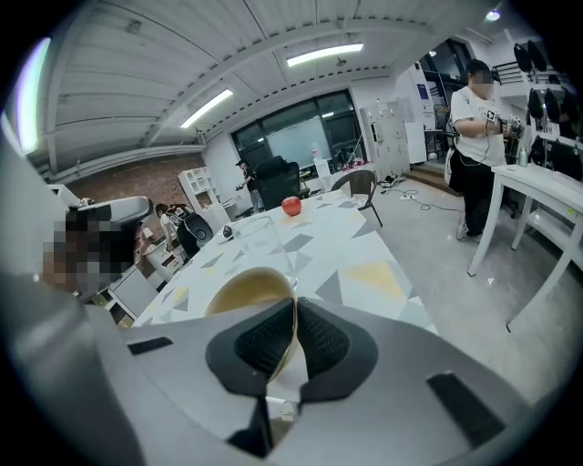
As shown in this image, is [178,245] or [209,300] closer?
[209,300]

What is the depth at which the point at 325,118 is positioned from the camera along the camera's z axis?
121.73 inches

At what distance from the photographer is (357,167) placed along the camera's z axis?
3190mm

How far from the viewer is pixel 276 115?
10.486 ft

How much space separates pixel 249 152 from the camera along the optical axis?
3781 millimetres

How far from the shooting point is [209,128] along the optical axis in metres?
3.016

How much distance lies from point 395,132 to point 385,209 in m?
2.259

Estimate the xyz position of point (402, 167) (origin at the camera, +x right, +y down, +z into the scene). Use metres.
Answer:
(2.593, -1.569, 2.690)

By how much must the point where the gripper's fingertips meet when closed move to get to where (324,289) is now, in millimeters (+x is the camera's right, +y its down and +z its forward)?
(53, 41, 102)

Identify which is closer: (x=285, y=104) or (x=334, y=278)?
(x=334, y=278)

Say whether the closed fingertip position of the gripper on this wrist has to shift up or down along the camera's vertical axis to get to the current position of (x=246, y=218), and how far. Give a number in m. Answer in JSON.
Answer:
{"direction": "up", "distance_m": 0.125}

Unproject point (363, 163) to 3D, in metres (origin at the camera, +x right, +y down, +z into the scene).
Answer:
(1.810, -1.831, 3.283)

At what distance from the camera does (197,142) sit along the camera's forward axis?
3.176 meters

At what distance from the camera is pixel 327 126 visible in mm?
3173

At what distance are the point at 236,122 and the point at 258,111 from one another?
68.7 cm

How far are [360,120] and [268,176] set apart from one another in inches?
130.52

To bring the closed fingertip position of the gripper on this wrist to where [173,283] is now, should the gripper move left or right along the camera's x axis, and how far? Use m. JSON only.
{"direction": "left", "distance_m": 0.439}

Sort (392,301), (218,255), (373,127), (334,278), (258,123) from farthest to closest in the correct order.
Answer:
(258,123), (373,127), (218,255), (334,278), (392,301)

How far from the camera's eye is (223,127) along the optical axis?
3.132 meters

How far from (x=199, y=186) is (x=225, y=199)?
1054 mm

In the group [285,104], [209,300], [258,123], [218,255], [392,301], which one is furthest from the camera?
[258,123]

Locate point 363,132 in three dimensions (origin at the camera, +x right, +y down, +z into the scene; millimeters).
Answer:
(1742, -2565, 2915)

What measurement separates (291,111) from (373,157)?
8.353 feet

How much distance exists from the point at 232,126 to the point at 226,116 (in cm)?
34.2

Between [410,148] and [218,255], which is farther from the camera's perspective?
[410,148]

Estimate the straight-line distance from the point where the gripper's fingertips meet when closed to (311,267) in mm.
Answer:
164

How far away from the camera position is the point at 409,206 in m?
1.646
